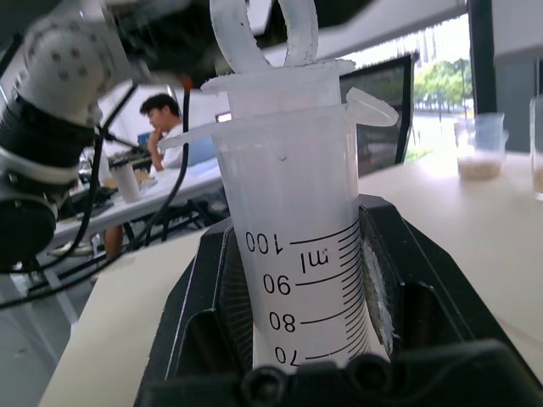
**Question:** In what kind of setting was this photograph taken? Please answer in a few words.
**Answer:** An indoor workspace with tables

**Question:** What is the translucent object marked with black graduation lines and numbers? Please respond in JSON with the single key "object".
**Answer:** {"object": "syringe"}

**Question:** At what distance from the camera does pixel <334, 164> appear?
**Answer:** Looks like 74 mm.

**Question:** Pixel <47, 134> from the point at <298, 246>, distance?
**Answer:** The distance is about 229 mm.

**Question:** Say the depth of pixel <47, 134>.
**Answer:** Somewhere near 231 mm.

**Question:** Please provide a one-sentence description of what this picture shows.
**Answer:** A black gripper holds a translucent plastic syringe with printed graduations above a pale table, while a robot arm, a seated person and a bright window are visible in the background.

